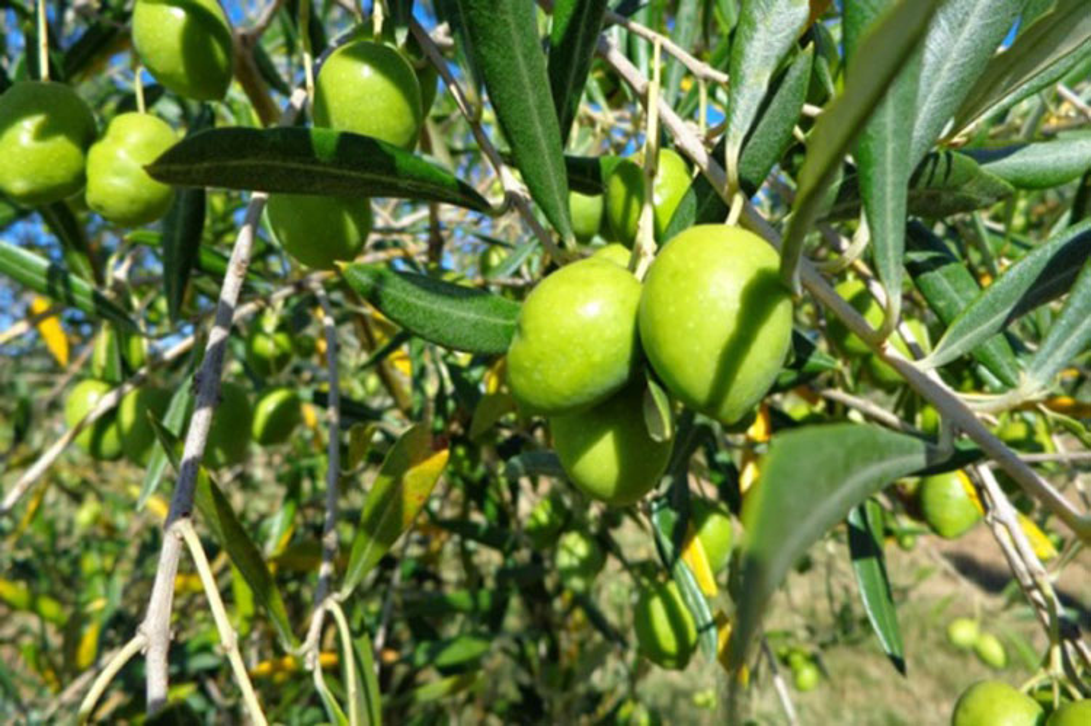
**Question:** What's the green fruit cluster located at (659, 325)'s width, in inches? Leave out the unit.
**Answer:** 1.5

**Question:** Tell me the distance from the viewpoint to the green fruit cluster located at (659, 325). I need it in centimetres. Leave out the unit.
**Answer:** 13.0

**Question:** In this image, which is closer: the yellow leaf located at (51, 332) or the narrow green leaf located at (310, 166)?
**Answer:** narrow green leaf

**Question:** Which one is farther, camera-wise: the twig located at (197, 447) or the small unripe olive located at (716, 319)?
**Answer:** twig

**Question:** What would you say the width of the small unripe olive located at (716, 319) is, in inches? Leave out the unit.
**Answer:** 0.7

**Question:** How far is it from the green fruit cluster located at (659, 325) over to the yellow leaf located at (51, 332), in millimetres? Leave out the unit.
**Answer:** 289

